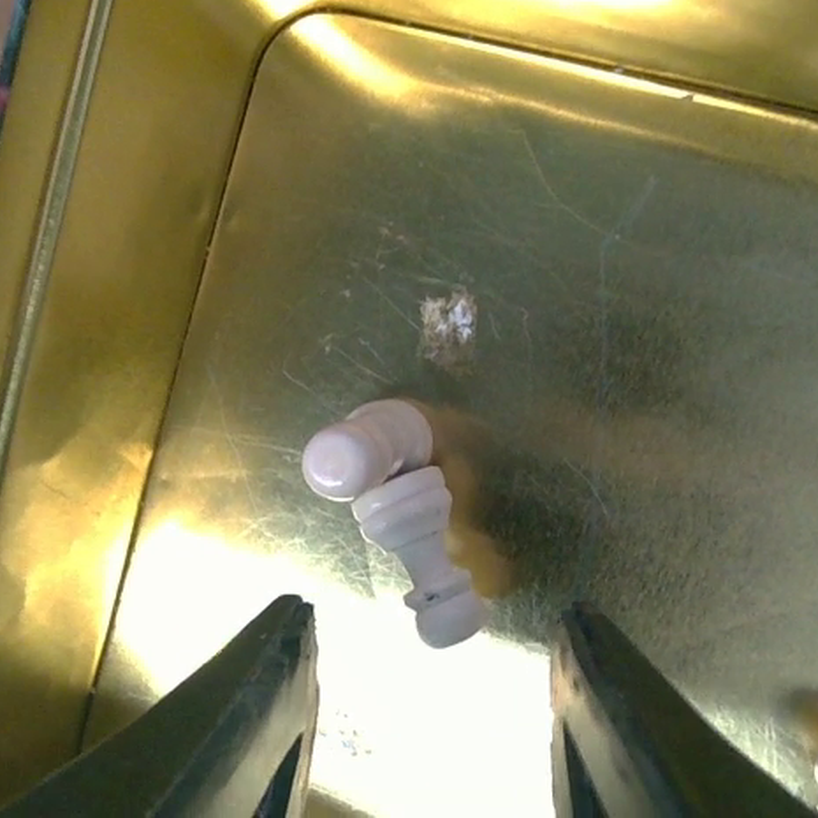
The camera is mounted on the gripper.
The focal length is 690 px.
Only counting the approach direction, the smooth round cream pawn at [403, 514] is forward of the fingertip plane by 1.8 cm.
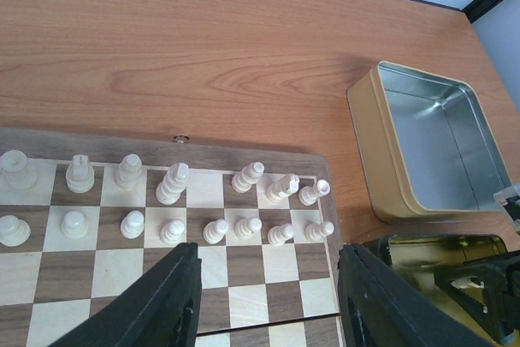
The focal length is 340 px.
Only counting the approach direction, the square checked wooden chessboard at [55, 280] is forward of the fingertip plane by 7.8 cm.
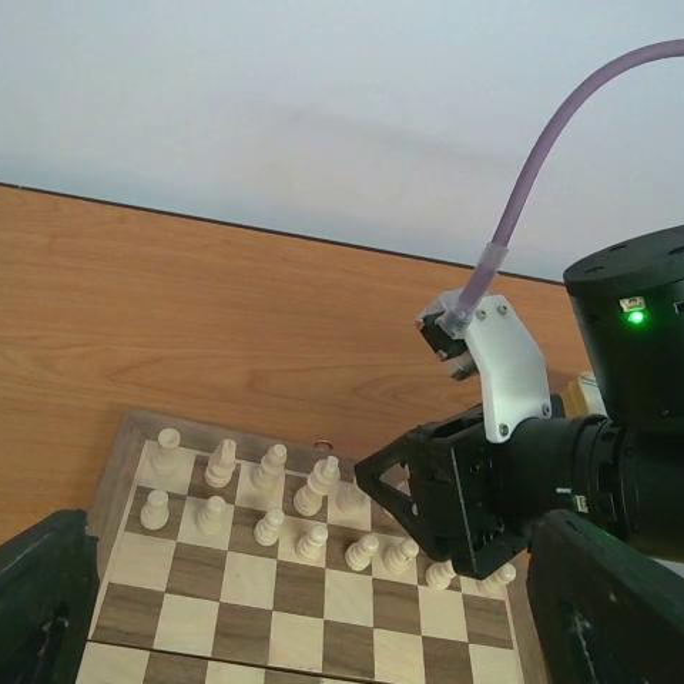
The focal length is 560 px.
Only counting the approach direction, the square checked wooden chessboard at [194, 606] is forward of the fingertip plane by 14.4 cm.
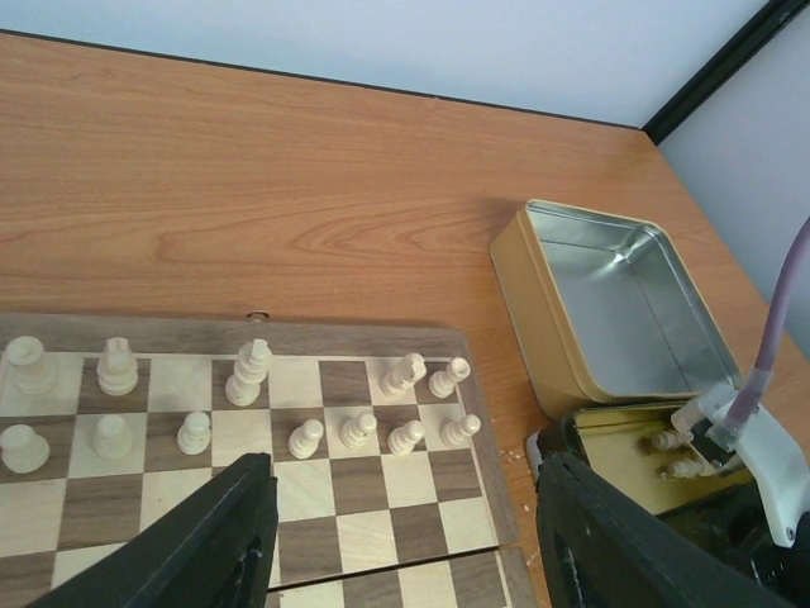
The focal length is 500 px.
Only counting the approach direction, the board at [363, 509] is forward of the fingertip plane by 12.3 cm.
